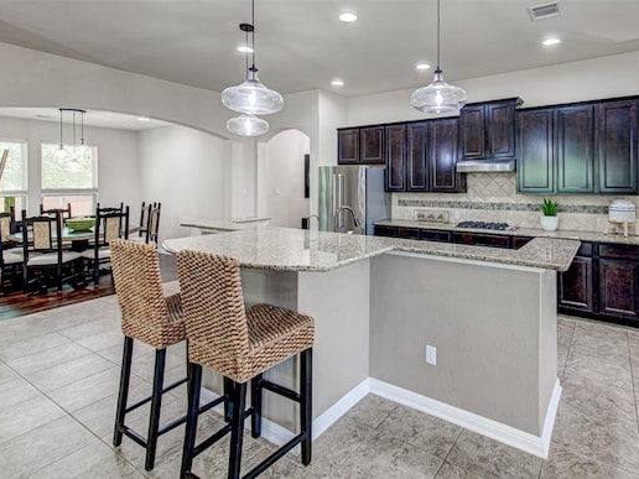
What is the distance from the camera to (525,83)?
487 centimetres

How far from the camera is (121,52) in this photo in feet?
14.9

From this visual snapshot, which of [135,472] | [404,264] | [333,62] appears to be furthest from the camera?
[333,62]

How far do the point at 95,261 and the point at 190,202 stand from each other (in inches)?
129

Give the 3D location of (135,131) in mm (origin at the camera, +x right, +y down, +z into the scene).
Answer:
(-4462, -2626, 10152)

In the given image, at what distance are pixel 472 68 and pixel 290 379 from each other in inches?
170

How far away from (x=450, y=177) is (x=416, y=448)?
3811 mm

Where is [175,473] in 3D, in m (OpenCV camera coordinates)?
(-0.71, 1.16, 2.04)

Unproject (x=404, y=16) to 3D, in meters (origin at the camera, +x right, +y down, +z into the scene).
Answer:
(0.72, -1.88, 3.40)

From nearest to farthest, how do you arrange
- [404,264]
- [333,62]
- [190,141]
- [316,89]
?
[404,264]
[333,62]
[316,89]
[190,141]

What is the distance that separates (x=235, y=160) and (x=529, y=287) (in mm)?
5665

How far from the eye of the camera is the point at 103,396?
9.39 ft

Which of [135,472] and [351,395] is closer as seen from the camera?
[135,472]

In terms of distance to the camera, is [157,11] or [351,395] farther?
[157,11]

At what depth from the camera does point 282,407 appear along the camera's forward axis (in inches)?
90.9

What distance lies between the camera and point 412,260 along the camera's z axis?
2.50 meters

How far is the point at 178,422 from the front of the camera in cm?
216

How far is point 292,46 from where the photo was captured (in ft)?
13.7

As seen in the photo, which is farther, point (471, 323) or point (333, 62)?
point (333, 62)

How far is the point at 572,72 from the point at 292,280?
4411 mm

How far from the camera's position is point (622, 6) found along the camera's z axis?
10.3ft

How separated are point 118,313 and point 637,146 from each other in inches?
230

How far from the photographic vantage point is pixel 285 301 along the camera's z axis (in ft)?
7.46
